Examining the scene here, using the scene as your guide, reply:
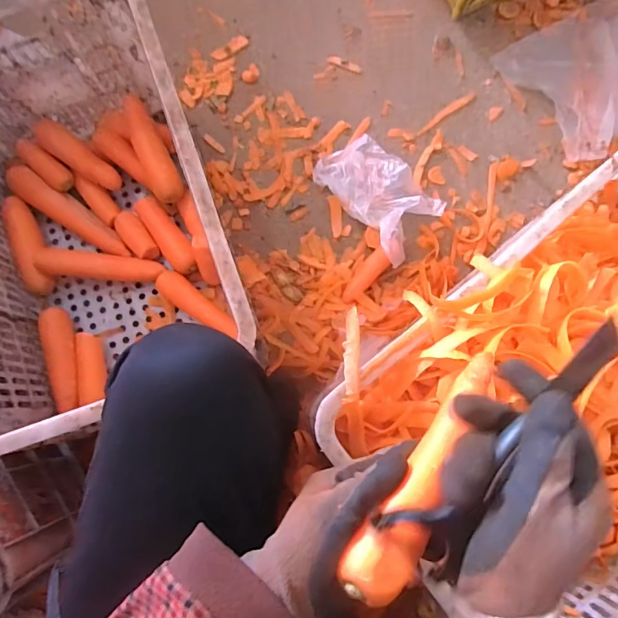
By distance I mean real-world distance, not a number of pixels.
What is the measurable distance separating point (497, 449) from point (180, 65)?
81.3cm

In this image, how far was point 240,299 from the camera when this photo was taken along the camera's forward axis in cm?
45.8

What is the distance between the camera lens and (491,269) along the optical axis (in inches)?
19.06

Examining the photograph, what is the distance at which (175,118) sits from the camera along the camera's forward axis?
0.492 metres

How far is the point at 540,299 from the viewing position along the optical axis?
0.459m

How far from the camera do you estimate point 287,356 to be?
71.3 centimetres

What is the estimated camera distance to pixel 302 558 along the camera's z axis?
0.275 m

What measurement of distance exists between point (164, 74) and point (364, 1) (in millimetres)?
537

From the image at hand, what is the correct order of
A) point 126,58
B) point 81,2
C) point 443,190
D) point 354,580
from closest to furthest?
point 354,580
point 81,2
point 126,58
point 443,190

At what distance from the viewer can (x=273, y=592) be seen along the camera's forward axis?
0.274 metres

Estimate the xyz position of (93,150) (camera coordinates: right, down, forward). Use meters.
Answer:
(-0.336, -0.244, 0.691)

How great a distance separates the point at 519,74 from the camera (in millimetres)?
836

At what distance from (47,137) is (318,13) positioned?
529mm

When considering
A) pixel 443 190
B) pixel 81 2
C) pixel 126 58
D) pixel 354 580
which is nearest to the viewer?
pixel 354 580

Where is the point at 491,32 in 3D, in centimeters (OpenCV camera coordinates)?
(32.6, -49.6, 85.3)

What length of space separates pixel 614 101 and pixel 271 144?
0.588 m

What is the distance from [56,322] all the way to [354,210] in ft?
1.657

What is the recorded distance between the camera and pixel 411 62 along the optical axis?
83.8 cm

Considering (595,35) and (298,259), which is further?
(595,35)

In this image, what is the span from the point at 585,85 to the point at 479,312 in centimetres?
61.0

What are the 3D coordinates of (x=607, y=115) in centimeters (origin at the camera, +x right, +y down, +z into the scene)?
(50.5, -32.6, 80.8)

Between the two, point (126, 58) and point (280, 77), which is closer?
point (126, 58)

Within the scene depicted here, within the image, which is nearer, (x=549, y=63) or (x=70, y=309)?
(x=70, y=309)
